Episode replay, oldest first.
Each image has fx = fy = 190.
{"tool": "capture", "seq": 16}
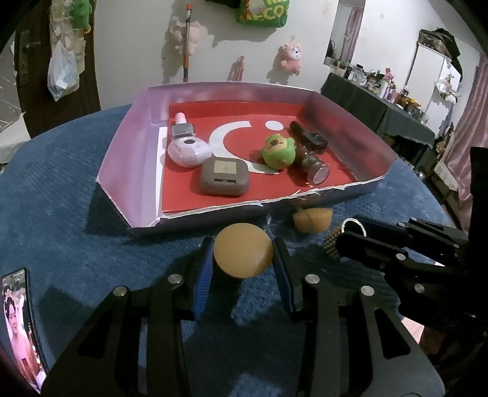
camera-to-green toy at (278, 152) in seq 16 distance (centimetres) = 20.6
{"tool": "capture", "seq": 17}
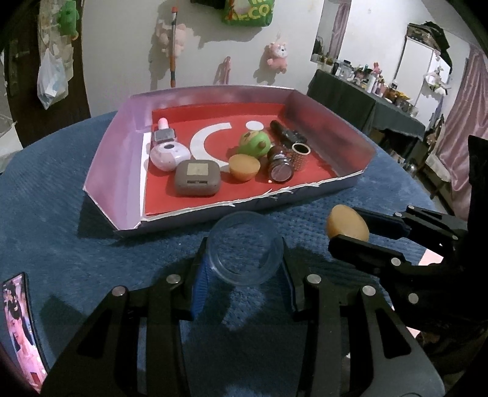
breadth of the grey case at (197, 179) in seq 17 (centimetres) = 4.8
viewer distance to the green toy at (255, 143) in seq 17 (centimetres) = 22.2
